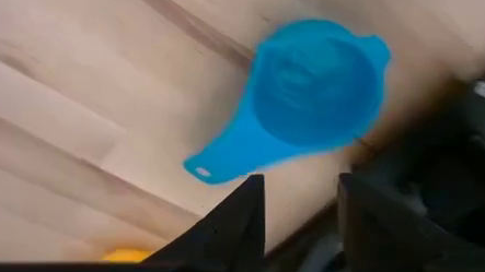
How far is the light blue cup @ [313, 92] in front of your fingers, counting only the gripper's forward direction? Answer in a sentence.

The light blue cup is 0.104m ahead.

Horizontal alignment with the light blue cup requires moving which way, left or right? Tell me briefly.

Right, that's it.

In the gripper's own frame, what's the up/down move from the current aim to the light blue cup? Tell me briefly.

0.002m up in the wrist view.

